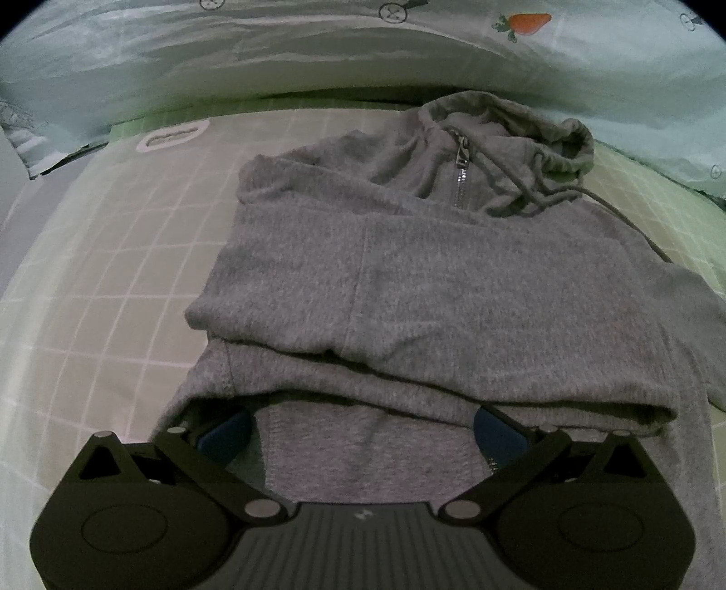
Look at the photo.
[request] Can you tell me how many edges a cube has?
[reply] A cube has twelve edges.
[request] What is the distance between the camera and the spot at (384, 360) in inches?
[reply] 5.7in
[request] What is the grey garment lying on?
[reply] On a pale checked sheet.
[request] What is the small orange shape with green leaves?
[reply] It looks like a carrot printed on the fabric.
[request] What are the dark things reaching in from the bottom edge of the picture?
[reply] They are the two fingers of my gripper.
[request] need distance the pale green checked sheet at (105, 290) to the grey zip hoodie at (435, 282)
Answer in inches.
[reply] 8.9in
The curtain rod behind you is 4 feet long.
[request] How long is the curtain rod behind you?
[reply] The curtain rod is 4 feet long.
